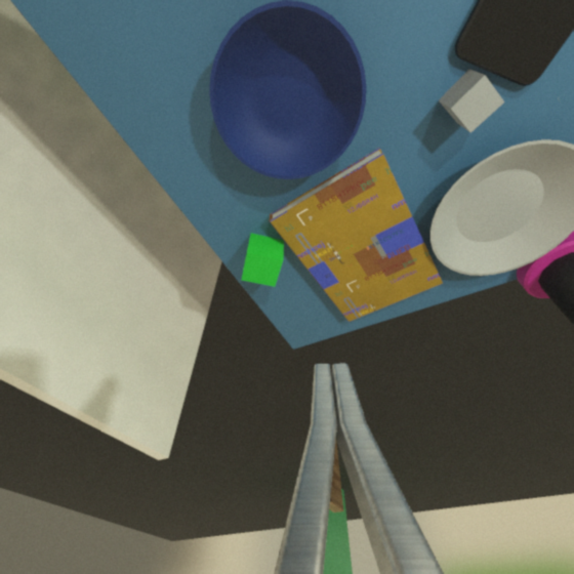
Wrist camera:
Which is more close to camera, the block @ (472, 99) or the book @ (359, 238)? The block.
Which is more close to camera, the surface at (349, 269) or the bowl @ (287, 89)? The bowl @ (287, 89).
Which is more close to camera, the surface at (154, 160) or the surface at (359, 95)? The surface at (359, 95).
Which is more close to camera, the plate @ (506, 209) or the surface at (562, 358)? The plate @ (506, 209).
Which is more close to camera, the surface at (112, 255) or the surface at (499, 145)? The surface at (499, 145).
please estimate depth for the surface at (41, 206)
Measure in centimeters. Approx. 45 centimetres.
How far is the surface at (154, 160) from the book @ (359, 238) in centimeters? Approx. 22 centimetres.
